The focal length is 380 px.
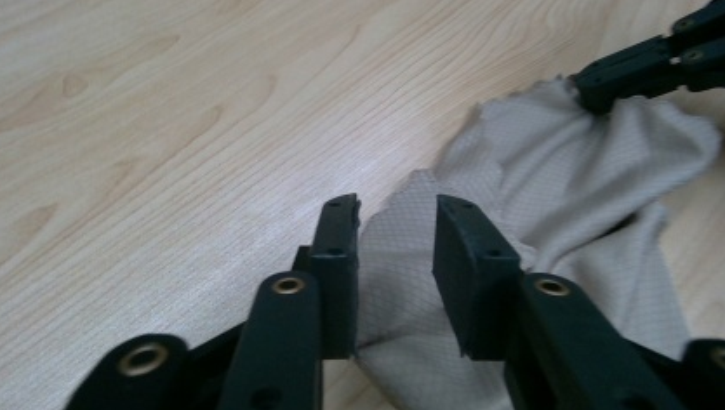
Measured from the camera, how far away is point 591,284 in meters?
0.157

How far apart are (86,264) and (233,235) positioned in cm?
5.7

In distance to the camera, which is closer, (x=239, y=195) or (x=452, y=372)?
(x=452, y=372)

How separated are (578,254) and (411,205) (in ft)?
0.247

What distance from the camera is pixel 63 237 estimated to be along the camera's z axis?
0.152 meters

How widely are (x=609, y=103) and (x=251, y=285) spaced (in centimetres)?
19.8

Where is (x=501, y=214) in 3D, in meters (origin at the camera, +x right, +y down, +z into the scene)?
(0.064, 0.004, 0.173)

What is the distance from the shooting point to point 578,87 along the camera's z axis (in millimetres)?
199

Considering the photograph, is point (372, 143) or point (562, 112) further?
point (562, 112)

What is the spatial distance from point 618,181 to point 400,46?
13.6cm

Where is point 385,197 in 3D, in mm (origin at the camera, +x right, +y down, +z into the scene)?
(10, -4, 175)

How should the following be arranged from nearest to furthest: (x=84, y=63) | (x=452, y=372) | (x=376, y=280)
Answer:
(x=452, y=372) < (x=376, y=280) < (x=84, y=63)

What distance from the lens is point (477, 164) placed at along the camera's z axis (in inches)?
7.18

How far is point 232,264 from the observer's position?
0.153 meters

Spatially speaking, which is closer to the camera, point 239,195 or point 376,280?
point 376,280

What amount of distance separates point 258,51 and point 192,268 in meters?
0.127

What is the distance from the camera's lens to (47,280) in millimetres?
143

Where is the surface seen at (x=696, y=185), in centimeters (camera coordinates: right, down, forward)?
(17.3, -1.0, 19.5)

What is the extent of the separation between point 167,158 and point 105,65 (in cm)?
7.2

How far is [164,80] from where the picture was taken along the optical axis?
0.194 meters

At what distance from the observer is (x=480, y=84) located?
214 millimetres

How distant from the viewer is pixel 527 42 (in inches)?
9.27

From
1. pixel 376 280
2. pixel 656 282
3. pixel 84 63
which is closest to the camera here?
pixel 376 280
